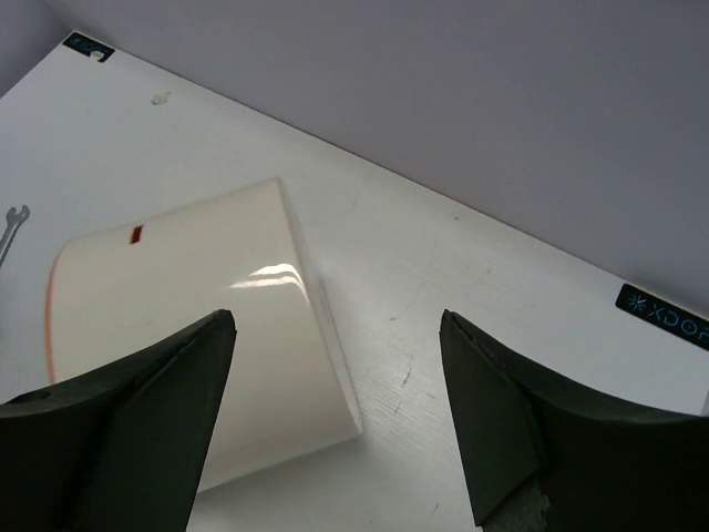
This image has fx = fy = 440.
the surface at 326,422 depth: 29.5 centimetres.
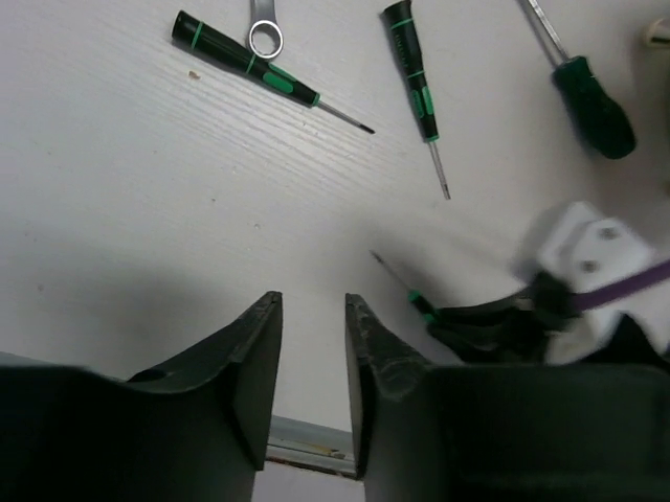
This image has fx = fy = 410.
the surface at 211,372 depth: 7.7 centimetres.
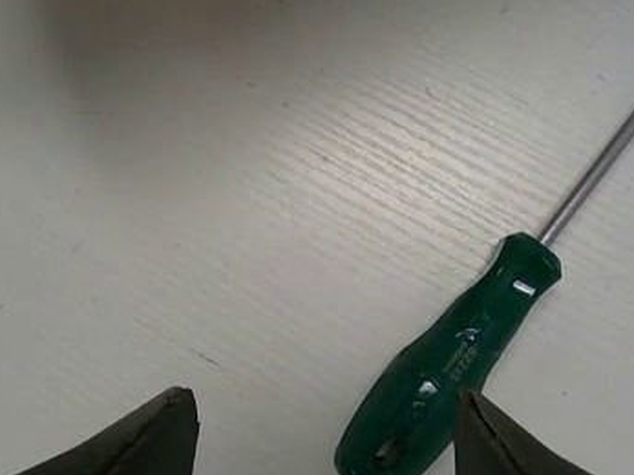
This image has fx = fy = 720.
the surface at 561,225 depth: 23.8 centimetres.
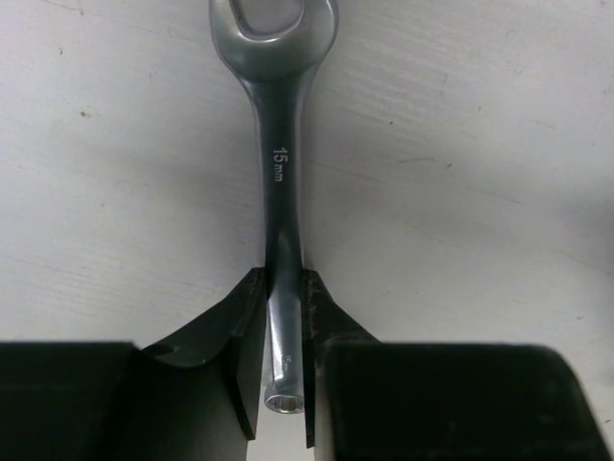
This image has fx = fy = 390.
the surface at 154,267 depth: 15.4 centimetres.
